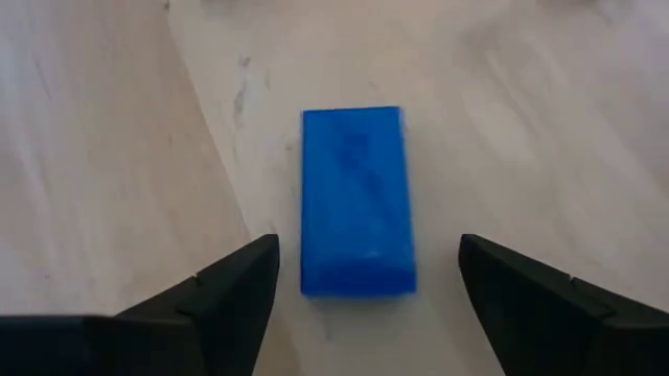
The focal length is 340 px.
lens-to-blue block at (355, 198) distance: 10.6 centimetres
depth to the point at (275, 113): 13.5 centimetres
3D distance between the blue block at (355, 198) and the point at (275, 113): 5.3 centimetres
